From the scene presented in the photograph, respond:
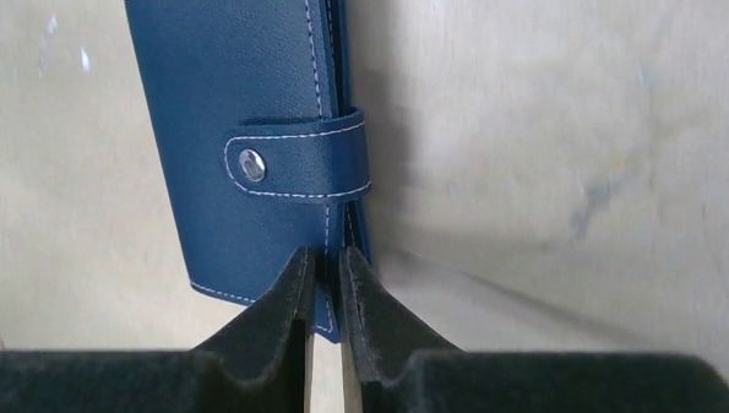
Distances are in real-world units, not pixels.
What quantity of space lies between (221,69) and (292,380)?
0.10m

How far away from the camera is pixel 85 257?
0.25 metres

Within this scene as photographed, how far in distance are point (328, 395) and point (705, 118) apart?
0.15 meters

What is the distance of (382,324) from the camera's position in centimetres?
9.0

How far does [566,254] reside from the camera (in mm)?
138

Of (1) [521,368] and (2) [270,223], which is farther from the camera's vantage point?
(2) [270,223]

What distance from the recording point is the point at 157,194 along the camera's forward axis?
20.7 centimetres

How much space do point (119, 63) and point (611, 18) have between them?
164mm

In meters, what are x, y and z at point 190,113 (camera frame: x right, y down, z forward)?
(-0.053, -0.028, 0.158)

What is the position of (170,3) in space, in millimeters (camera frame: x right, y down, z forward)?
(-55, -57, 146)

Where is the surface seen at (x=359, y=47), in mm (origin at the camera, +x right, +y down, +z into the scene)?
(-2, -43, 145)

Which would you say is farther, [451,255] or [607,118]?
[451,255]

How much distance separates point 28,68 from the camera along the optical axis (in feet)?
0.72

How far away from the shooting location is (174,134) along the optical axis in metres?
0.17

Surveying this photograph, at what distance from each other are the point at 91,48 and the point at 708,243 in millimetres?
208

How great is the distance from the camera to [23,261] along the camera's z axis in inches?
11.14

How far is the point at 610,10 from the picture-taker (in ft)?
0.38

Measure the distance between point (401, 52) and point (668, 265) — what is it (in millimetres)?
82

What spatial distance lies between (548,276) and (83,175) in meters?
0.19

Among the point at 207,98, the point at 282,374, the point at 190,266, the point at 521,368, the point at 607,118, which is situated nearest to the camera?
the point at 521,368

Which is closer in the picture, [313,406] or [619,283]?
[619,283]

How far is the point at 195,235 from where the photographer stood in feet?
0.59

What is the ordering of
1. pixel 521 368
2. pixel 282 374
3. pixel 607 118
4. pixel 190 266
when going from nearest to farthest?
pixel 521 368
pixel 282 374
pixel 607 118
pixel 190 266
